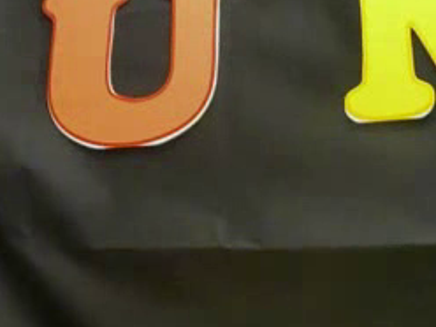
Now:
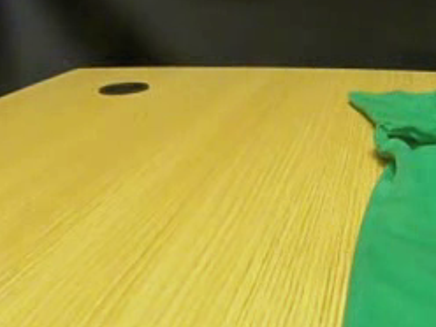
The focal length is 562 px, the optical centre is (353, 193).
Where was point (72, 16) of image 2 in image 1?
[35, 309]
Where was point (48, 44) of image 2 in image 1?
out of view
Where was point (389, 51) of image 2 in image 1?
out of view
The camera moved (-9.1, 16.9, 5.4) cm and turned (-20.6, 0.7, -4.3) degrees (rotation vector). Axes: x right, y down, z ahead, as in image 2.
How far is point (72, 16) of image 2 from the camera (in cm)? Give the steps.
Match in image 1: (35, 309)
Lens distortion: too large to triangulate
Depth by eye ≈ 66.6 cm
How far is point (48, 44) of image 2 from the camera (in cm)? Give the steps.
Match in image 1: out of view, so can't triangulate
Depth by eye ≈ 68.0 cm
